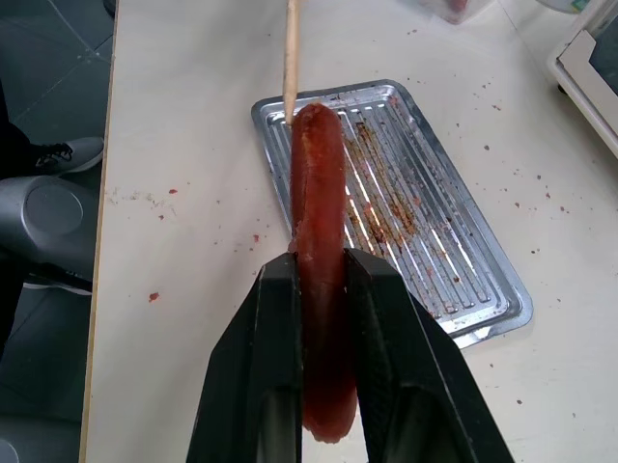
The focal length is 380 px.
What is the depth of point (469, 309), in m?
0.247
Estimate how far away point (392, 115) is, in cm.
31.6
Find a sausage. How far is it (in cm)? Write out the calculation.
Pixel: (319, 154)
Opposite edges: (312, 104), (329, 442)
Size in the image = sqrt((329 - 312)**2 + (442 - 104)**2) = 338 px
Physical size ~ 9.0 cm
Depth = focal length * physical size / size in the image = 380 * 9.0 / 338 = 10.1 cm
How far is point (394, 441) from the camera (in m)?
0.063
